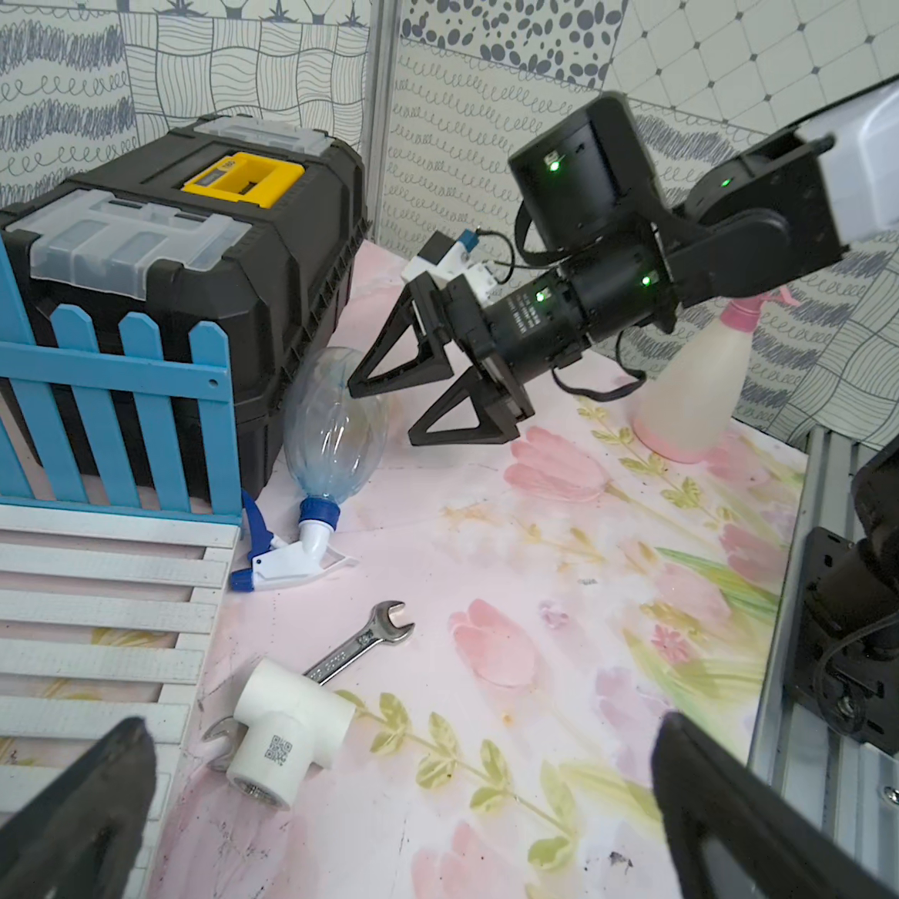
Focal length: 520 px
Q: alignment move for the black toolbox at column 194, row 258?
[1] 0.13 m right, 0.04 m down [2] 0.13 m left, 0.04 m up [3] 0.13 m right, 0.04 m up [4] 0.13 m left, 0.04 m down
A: [2]
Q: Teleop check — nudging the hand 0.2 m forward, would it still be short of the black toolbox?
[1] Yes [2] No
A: [1]
